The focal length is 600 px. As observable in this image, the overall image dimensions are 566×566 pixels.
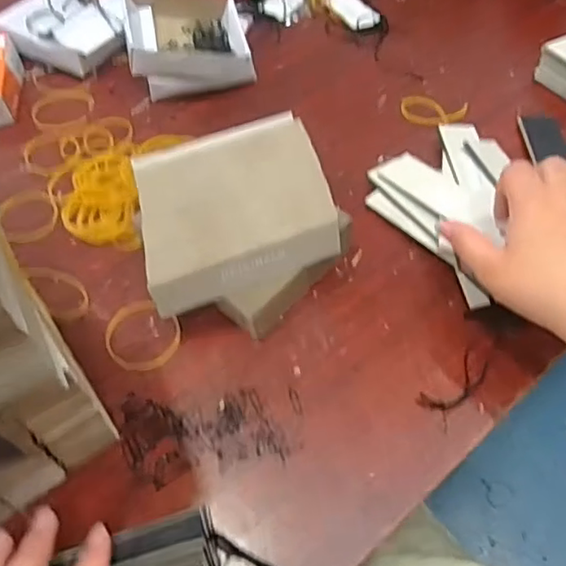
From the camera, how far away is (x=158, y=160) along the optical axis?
424 millimetres

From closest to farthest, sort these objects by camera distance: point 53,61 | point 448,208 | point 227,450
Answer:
point 227,450
point 448,208
point 53,61

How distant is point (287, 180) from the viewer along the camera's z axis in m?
0.411

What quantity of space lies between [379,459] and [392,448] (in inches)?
0.44

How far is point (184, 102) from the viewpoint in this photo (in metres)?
0.568

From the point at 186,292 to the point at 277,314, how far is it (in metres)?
0.073

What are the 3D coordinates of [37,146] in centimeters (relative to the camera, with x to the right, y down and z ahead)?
(-21.5, -12.2, 54.4)

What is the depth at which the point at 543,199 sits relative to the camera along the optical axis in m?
0.338

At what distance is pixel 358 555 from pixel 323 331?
14.3 centimetres

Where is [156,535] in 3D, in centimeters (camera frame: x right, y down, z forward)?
(-6.7, 13.6, 33.9)

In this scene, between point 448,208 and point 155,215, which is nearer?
point 155,215

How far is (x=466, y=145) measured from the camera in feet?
1.572

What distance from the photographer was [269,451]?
0.376 metres

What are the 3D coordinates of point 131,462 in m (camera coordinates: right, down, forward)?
(-0.091, 0.108, 0.379)

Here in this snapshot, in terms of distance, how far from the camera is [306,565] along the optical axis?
0.335m

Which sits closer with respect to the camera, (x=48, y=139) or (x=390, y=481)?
(x=390, y=481)

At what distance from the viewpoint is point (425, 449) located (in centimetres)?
37.0

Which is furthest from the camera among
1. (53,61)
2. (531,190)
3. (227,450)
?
(53,61)

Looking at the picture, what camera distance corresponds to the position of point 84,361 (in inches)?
16.53

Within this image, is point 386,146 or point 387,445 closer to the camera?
point 387,445

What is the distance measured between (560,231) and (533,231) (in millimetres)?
15

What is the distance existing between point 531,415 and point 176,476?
82.0 cm

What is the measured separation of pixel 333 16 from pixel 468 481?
800 mm
